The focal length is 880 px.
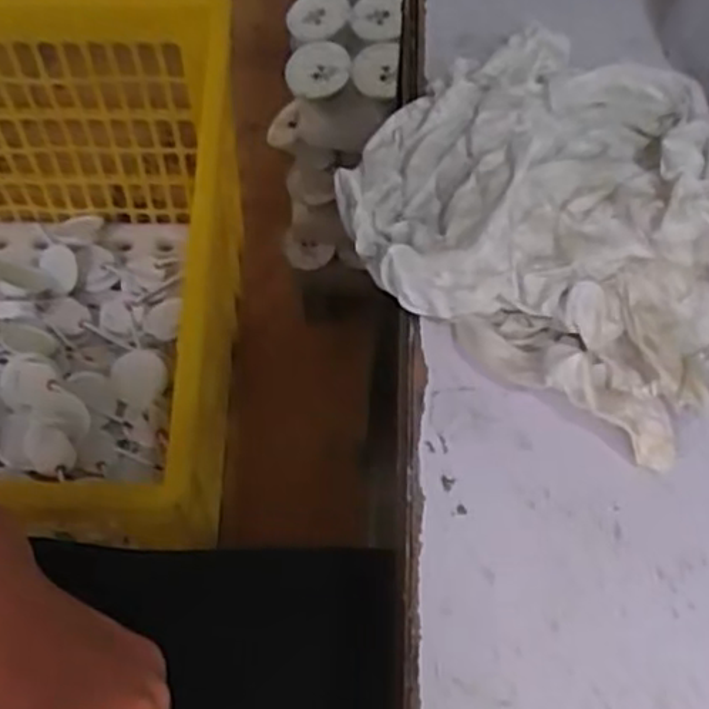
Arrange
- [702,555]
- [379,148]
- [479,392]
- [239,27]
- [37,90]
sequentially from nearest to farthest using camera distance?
[702,555], [479,392], [379,148], [37,90], [239,27]

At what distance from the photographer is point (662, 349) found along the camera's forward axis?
36.2 centimetres

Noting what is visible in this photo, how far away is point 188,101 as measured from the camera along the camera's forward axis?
109.4cm

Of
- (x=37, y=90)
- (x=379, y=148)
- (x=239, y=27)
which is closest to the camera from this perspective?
(x=379, y=148)

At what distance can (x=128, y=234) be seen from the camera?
1.27 meters

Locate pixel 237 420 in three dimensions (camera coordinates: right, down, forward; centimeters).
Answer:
(-16.6, 9.4, 122.7)

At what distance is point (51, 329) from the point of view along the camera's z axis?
3.671 ft

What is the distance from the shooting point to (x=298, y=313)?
1.23 m

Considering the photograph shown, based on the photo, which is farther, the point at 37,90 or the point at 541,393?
the point at 37,90

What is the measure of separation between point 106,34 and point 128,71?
0.210 ft

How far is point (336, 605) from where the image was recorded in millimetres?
493

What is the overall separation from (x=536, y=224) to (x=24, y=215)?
1057mm

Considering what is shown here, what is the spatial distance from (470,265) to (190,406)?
0.41m

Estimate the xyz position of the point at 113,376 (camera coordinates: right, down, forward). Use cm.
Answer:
(-30.4, 2.8, 109.7)

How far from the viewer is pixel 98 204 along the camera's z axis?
1259mm

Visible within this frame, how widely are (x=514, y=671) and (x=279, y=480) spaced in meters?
0.89

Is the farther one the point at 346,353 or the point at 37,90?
the point at 346,353

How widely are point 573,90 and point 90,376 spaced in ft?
2.70

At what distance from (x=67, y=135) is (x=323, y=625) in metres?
0.85

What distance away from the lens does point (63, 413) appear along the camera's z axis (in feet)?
3.37

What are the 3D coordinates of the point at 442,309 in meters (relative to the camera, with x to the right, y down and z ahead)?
(0.038, -0.019, 0.382)

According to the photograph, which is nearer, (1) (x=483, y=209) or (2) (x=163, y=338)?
(1) (x=483, y=209)

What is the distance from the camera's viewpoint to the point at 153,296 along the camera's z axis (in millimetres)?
1192
